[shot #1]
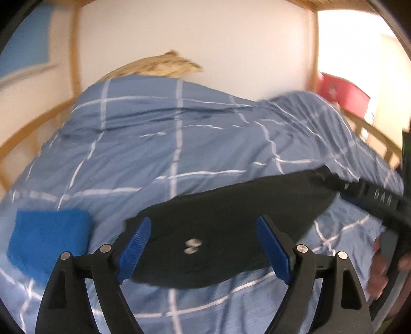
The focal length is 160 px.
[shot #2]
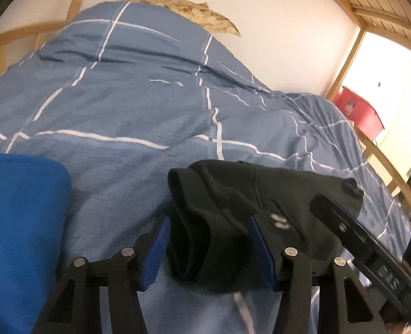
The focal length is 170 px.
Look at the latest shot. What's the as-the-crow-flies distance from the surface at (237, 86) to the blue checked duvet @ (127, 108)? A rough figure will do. 55 centimeters
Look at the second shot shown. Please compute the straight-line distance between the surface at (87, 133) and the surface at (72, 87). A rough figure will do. 18 centimeters
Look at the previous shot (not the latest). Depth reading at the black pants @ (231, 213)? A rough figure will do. 29 centimeters
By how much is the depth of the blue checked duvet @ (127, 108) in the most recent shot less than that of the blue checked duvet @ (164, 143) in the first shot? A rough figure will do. 22 centimeters
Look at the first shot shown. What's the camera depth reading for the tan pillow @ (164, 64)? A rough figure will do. 60 centimeters
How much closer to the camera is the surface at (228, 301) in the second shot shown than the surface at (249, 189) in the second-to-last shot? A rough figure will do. 21 centimeters
